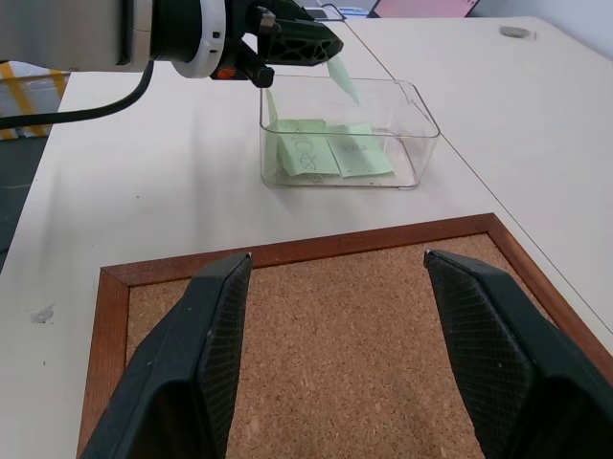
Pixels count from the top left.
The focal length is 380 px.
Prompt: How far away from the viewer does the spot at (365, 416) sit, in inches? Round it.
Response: Approx. 8 inches.

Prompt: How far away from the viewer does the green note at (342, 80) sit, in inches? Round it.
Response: Approx. 13 inches.

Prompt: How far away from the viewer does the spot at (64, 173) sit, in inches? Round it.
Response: Approx. 13 inches.

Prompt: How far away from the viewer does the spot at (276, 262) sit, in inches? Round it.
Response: Approx. 10 inches.

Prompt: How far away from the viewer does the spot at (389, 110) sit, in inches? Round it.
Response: Approx. 16 inches.

